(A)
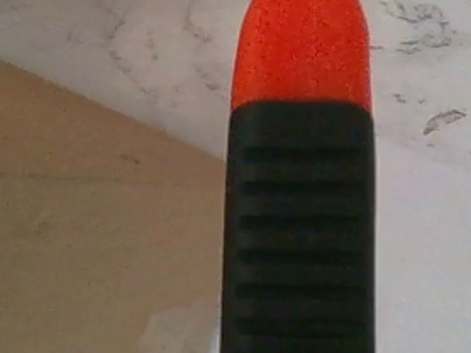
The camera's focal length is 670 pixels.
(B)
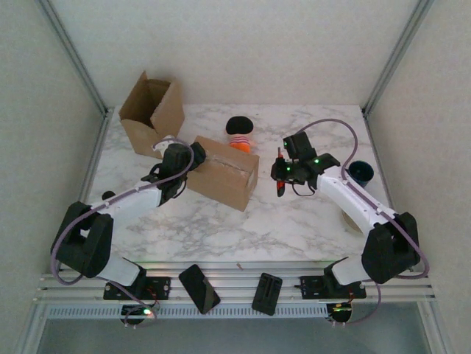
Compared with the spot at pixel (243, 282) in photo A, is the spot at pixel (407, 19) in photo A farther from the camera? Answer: yep
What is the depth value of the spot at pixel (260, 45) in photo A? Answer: 65mm
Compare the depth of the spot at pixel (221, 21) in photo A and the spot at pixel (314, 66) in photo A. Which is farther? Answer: the spot at pixel (221, 21) in photo A
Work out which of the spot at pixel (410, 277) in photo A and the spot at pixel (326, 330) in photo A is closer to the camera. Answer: the spot at pixel (326, 330) in photo A
